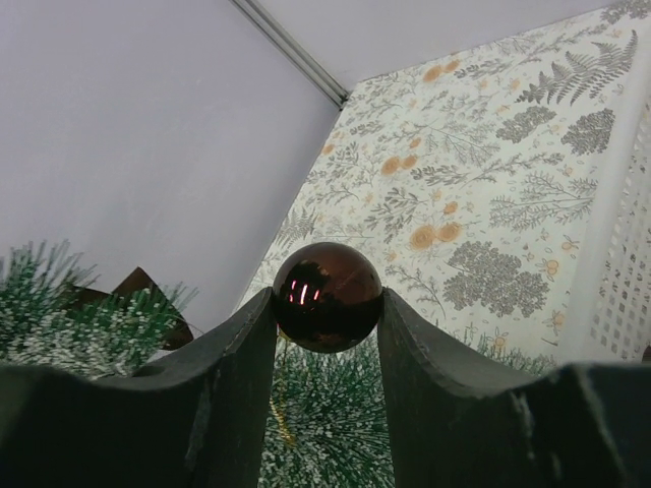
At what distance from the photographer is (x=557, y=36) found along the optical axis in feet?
1.820

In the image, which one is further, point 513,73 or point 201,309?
point 201,309

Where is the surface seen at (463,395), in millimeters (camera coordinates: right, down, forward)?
(11, 12, 32)

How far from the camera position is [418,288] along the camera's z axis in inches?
20.30

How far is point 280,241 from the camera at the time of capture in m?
0.819

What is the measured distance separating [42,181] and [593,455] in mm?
820

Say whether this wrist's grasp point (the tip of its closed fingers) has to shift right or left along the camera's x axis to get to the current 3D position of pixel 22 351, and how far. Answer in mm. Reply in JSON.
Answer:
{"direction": "left", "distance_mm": 114}

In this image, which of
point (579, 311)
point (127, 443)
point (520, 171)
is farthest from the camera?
point (520, 171)

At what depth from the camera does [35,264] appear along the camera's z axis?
0.544 ft

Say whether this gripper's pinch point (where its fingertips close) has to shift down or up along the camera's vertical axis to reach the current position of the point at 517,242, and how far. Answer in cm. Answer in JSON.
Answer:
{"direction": "up", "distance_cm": 2.6}

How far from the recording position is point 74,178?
69.0 centimetres

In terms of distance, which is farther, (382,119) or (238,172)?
(238,172)

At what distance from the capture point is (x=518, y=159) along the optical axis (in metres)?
0.503

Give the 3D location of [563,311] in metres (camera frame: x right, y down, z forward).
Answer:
(0.225, 0.061, 0.381)

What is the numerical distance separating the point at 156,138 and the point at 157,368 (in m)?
0.782

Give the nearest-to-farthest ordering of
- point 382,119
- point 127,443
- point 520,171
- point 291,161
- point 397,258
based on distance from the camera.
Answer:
point 127,443
point 520,171
point 397,258
point 382,119
point 291,161

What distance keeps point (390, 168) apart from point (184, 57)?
459 millimetres

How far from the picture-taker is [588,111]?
0.464 meters

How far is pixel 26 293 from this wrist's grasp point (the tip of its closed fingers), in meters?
0.120

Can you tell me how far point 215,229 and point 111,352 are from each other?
0.722 meters

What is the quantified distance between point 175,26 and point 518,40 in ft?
2.002

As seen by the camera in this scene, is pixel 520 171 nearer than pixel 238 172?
Yes

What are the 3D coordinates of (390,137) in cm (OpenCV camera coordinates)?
(11.0, -20.2, 72.5)

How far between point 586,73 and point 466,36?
24.0 cm

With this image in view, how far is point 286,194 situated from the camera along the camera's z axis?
0.941 m

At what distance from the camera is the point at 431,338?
9.3cm

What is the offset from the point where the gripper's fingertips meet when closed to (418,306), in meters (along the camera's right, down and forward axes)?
(0.114, 0.054, 0.352)
